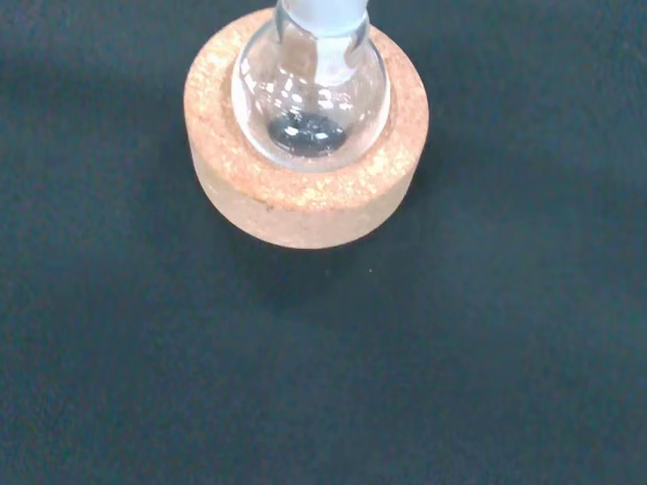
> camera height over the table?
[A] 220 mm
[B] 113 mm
[A]
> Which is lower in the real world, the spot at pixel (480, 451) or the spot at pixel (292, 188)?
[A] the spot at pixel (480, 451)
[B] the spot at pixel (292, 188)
[A]
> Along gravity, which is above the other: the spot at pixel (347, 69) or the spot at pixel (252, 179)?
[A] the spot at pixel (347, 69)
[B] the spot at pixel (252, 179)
[A]
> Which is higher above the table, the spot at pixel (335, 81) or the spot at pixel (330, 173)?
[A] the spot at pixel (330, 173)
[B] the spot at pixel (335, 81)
[B]
